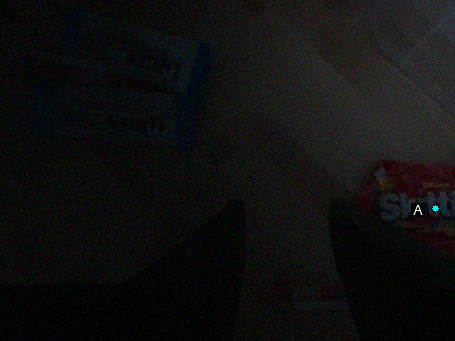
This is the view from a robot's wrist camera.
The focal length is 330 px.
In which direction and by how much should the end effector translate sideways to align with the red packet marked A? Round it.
8 centimeters right

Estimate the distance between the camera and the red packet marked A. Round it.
17 centimeters

